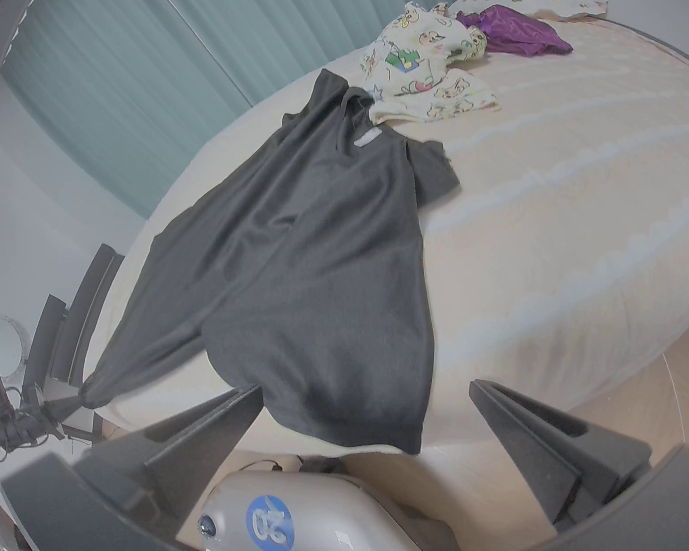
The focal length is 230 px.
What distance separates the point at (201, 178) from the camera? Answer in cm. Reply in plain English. Somewhere near 57.5 cm.
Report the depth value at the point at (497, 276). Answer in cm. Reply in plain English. The depth is 10.5 cm.
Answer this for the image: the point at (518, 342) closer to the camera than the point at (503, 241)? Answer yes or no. yes
